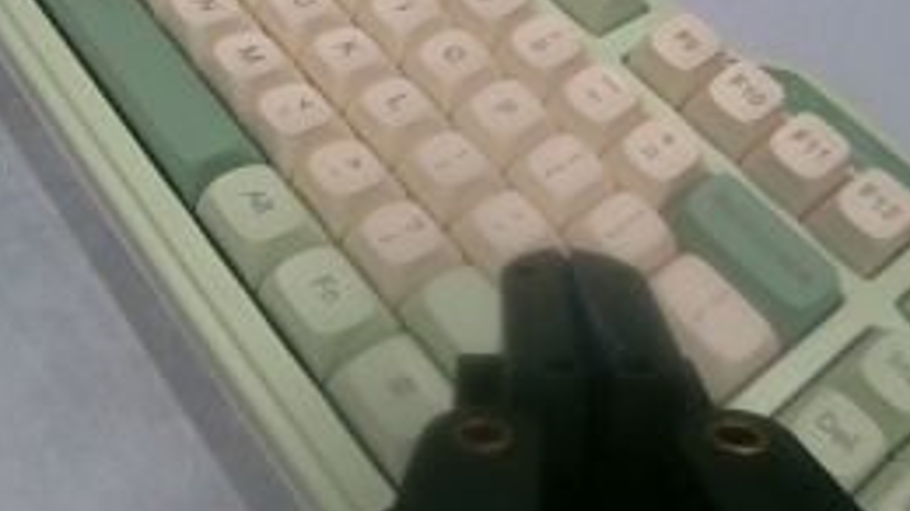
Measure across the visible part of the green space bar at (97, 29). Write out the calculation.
Real size ~ 1.7 cm
Endpoints: (75, 46), (137, 0)
Size in the image = sqrt((137 - 75)**2 + (46 - 0)**2) = 77 px
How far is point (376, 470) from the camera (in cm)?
12.9
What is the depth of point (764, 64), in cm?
18.8
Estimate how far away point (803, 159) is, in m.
0.16
